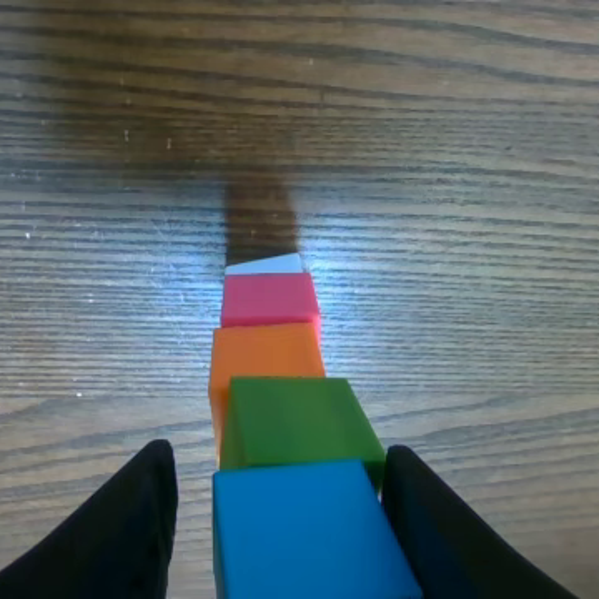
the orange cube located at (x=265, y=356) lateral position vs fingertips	Left 0.2 inches.
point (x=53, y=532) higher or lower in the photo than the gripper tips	Lower.
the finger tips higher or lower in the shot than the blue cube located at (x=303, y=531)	Higher.
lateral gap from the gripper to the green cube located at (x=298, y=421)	Right 0.1 inches.
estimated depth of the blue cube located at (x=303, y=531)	3.0 inches.
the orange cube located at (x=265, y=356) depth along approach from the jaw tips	1.3 inches.
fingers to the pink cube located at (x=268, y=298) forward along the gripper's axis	2.3 inches.
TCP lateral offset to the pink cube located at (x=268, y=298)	Left 0.3 inches.
